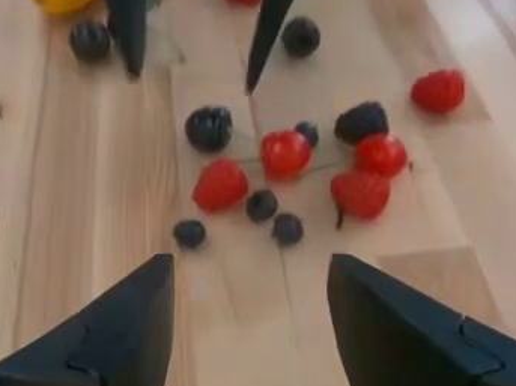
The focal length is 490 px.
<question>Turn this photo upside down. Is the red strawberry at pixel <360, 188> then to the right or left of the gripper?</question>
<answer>Left</answer>
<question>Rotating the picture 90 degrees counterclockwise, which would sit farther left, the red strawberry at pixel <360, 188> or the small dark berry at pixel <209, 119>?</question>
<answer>The small dark berry</answer>
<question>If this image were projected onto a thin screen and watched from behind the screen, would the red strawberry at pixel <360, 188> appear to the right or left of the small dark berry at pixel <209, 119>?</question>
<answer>Left</answer>
